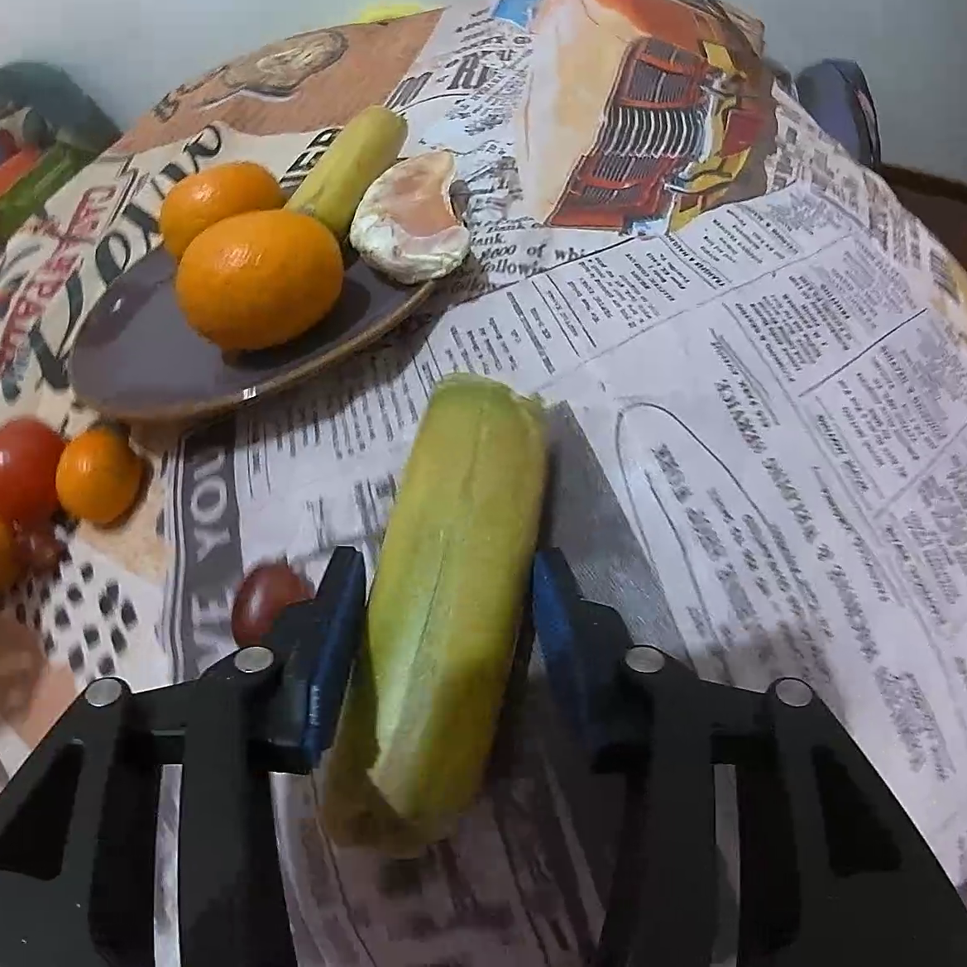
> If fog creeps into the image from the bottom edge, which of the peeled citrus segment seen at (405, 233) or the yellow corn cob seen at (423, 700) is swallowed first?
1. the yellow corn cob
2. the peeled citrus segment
1
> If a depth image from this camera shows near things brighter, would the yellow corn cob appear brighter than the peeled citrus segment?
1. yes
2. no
1
